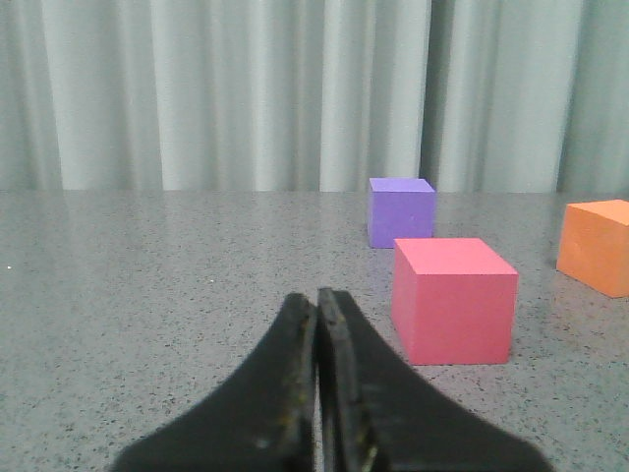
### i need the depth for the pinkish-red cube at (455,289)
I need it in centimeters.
The depth is 28.2 cm.

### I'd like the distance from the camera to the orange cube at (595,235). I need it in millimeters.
398 mm.

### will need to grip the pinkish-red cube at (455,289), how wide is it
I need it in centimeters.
I'd say 8.1 cm.

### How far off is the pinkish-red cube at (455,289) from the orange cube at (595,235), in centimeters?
My estimate is 18.9 cm.

